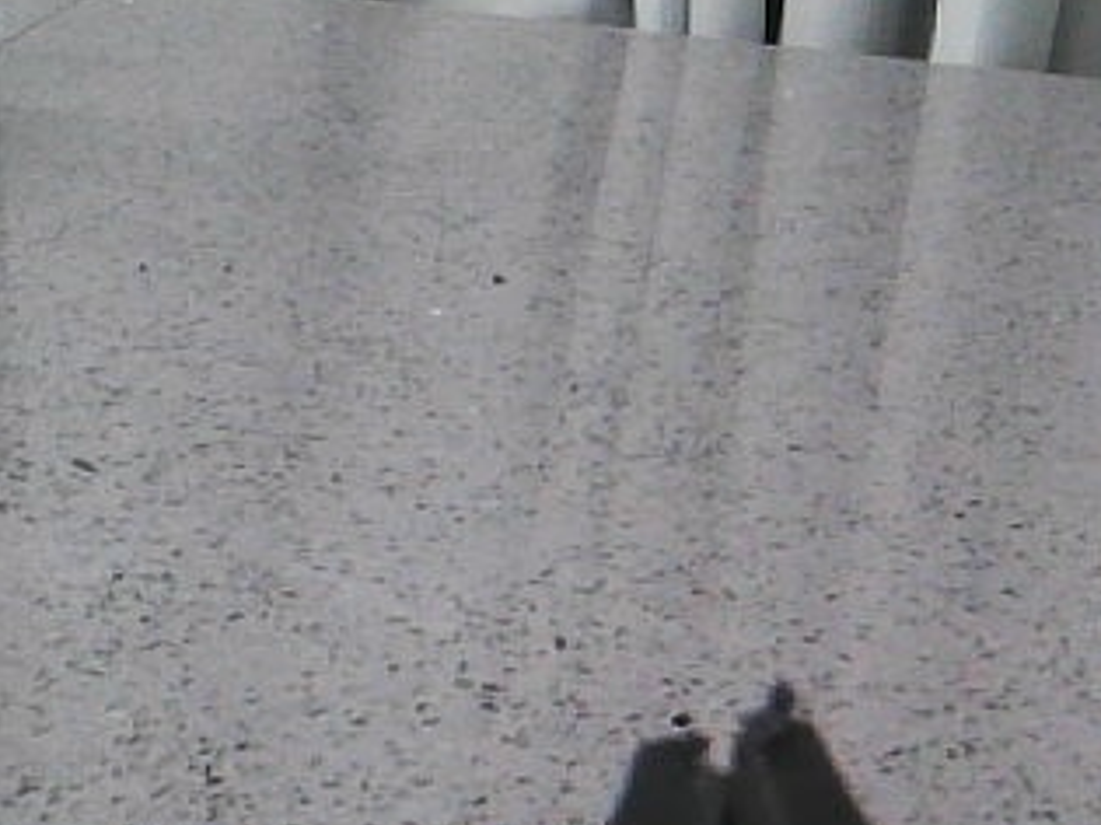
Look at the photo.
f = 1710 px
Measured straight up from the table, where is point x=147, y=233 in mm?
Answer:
0 millimetres
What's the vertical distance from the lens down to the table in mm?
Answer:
158 millimetres
